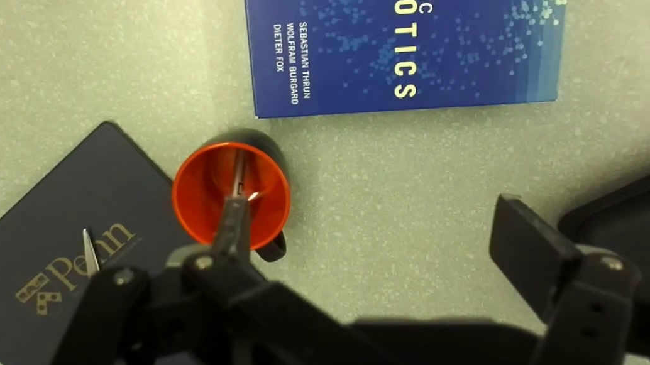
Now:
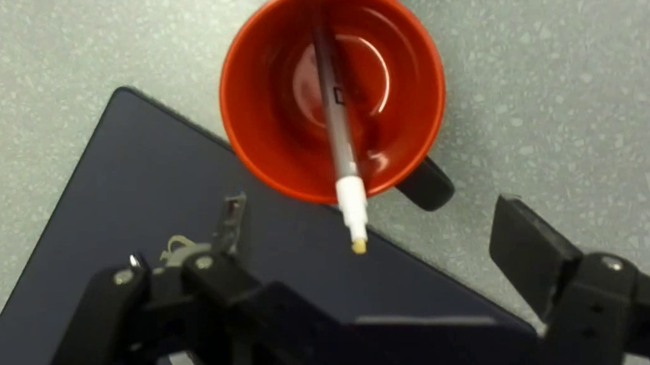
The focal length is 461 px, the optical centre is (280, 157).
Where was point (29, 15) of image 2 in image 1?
[56, 52]
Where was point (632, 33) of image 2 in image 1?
[407, 191]
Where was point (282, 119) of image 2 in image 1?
[206, 179]
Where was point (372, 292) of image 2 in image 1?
hidden
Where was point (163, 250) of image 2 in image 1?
[106, 230]
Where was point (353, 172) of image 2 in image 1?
hidden
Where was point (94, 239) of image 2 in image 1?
[60, 210]
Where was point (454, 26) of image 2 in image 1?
[320, 156]
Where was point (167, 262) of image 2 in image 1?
[107, 238]
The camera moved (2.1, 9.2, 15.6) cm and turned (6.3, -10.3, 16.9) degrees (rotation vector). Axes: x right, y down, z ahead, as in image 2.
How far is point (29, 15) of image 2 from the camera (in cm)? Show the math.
Same point in image 1: (56, 52)
Lens distortion: small
With the camera's turn undone = (56, 52) rotated by (-6.3, 10.3, -16.9) degrees = (140, 161)
Disparity in y = 161 − 15 = 146 px
Pixels from centre = 161 − 157 = 4 px
Depth = (focal length × move down − pixels from centre × move ahead) ÷ disparity = (461 × 9.2 − 4 × 15.6) ÷ 146 = (4241.2 − 62.4) ÷ 146 = 4178.8 ÷ 146 = 28.6 cm
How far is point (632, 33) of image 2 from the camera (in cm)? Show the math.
Same point in image 1: (407, 191)
Lens distortion: small
With the camera's turn undone = (407, 191) rotated by (-6.3, 10.3, -16.9) degrees = (515, 192)
Disparity in y = 192 − 33 = 159 px
Pixels from centre = 192 − 157 = 35 px
Depth = (focal length × move down − pixels from centre × move ahead) ÷ disparity = (461 × 9.2 − 35 × 15.6) ÷ 159 = (4241.2 − 546) ÷ 159 = 3695.2 ÷ 159 = 23.2 cm
